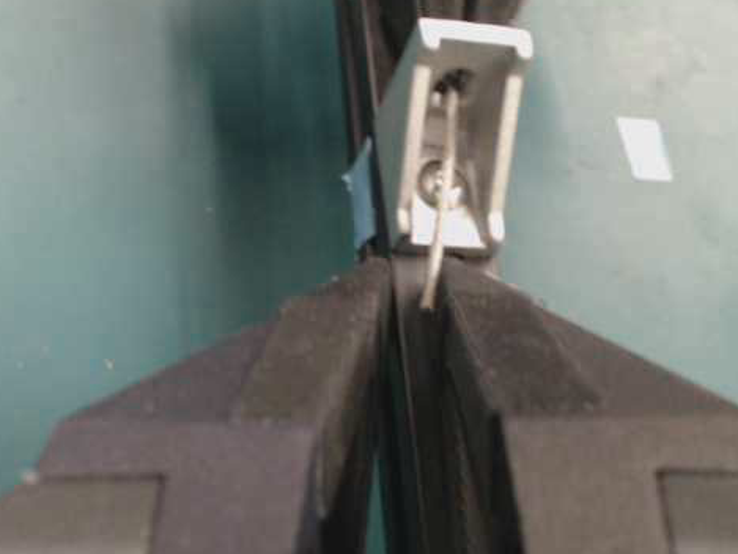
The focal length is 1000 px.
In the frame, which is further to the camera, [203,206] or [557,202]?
[557,202]

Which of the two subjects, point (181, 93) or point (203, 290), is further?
point (181, 93)

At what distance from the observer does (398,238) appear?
0.545 ft

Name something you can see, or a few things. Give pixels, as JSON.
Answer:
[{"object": "wire", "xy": [441, 219]}]

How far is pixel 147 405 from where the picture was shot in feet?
0.255

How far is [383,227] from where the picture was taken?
0.570 feet

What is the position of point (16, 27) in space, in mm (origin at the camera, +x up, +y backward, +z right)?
(54, -217, -77)

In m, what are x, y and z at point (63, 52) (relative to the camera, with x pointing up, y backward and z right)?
(0.049, -0.217, -0.066)

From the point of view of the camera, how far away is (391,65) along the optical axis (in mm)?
184

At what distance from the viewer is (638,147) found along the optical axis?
24.4 cm

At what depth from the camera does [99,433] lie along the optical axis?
0.071 m

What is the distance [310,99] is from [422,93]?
0.069 meters

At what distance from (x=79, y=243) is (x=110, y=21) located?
5.8 cm

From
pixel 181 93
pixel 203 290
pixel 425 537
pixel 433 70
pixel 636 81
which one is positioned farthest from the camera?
pixel 636 81

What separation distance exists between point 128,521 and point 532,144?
0.187 m

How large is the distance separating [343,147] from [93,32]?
0.061 metres

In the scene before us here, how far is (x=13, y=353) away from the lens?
0.122 metres

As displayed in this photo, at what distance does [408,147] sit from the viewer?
16.4 centimetres
